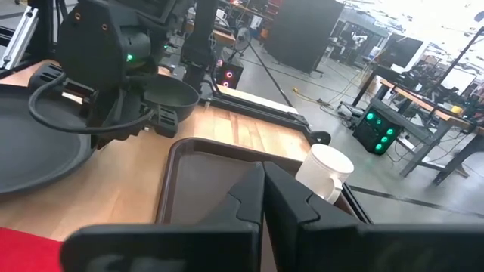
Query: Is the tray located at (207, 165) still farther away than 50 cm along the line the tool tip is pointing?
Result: No.
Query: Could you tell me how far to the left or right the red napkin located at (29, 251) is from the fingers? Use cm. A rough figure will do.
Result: Left by 22 cm.
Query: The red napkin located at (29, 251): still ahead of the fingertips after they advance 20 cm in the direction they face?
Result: No.
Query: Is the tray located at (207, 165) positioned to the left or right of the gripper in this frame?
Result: Left.
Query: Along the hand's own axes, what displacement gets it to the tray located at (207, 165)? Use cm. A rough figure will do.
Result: Left by 8 cm, down by 16 cm, forward by 32 cm.
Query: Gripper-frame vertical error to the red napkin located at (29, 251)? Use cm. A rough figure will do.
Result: Down by 14 cm.
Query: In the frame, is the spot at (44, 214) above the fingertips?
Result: No.
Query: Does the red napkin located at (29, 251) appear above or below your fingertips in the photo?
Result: Below.
